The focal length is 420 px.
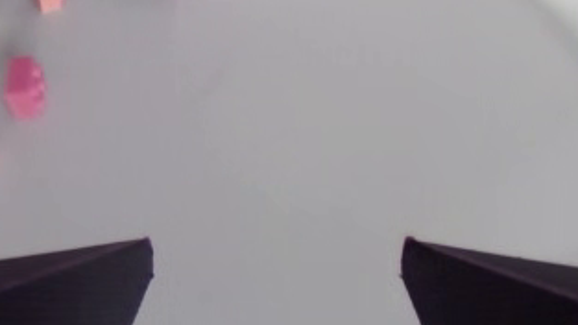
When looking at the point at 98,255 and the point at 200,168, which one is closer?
the point at 98,255

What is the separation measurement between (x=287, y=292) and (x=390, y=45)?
0.253m

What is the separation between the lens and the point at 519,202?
341 millimetres

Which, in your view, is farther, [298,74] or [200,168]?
[298,74]

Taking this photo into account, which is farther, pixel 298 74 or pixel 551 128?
pixel 551 128

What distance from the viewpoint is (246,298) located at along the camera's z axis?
0.244m

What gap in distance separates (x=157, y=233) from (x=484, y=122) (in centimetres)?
30.8

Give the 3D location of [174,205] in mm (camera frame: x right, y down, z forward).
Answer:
(-72, 28, 258)

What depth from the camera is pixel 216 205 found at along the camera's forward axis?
0.266 meters

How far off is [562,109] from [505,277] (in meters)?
0.479

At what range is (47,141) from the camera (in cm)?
25.1

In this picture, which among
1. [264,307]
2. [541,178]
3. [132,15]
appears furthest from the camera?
[541,178]

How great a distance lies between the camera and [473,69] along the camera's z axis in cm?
40.7

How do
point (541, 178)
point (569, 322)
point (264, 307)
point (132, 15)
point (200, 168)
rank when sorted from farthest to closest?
point (541, 178) > point (132, 15) > point (200, 168) > point (264, 307) > point (569, 322)

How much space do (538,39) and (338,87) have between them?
0.357 metres

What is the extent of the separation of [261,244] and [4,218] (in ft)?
0.550

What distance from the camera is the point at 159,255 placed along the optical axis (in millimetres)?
242

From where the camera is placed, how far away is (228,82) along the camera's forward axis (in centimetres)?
31.2

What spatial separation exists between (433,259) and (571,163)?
0.416 meters

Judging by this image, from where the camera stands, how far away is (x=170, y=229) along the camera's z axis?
9.88 inches

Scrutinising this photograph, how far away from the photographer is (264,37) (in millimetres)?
344

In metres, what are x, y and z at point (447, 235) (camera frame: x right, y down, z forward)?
(0.122, 0.057, 0.304)

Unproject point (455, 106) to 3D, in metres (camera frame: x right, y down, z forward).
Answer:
(0.156, -0.052, 0.371)
